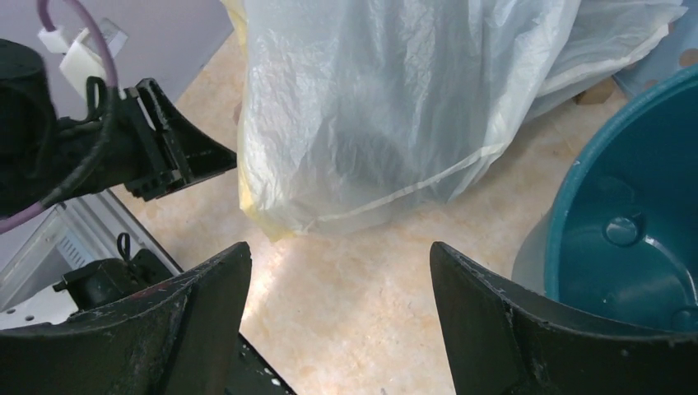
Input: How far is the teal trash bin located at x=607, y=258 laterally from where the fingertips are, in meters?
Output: right by 0.293
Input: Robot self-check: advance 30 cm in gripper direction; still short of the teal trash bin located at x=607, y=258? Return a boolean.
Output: false
